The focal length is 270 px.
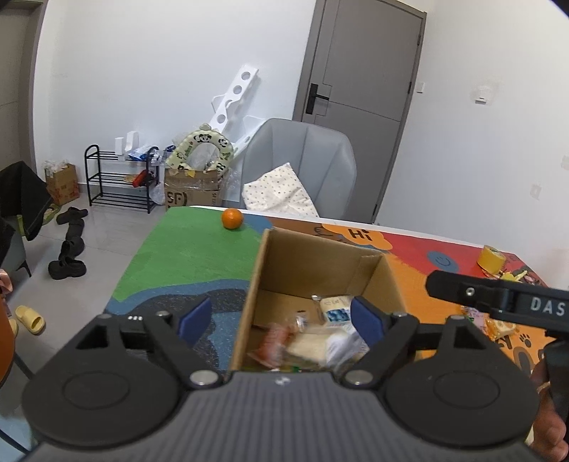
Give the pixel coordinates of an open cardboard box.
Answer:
(280, 263)

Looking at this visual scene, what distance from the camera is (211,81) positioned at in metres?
1.619

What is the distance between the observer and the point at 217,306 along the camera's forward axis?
336 mm

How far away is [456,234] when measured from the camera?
119.3 cm

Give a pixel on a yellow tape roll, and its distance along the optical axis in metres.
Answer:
(490, 257), 0.545 metres

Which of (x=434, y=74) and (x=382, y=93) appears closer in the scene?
(x=434, y=74)

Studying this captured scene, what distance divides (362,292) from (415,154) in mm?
1706

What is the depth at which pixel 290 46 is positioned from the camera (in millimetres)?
1525

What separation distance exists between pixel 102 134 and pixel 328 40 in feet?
6.329

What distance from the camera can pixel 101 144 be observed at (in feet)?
5.741

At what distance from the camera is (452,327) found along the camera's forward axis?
80mm

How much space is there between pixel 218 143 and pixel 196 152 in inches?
7.18

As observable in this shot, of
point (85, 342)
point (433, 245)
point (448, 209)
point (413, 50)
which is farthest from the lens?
point (413, 50)

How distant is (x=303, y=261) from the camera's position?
34.0 cm

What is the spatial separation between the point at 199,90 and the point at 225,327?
1.860 m

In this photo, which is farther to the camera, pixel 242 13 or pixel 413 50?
pixel 413 50

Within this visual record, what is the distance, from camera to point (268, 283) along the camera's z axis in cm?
36.1

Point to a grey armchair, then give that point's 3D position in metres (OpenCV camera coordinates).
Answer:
[302, 166], at (0.090, -0.309, 1.126)

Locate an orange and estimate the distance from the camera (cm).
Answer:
[232, 219], 50.1 cm

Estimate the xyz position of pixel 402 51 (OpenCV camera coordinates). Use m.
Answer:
(0.937, -1.451, 1.523)

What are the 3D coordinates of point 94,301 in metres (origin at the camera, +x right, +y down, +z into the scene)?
(-0.980, 0.334, 1.104)
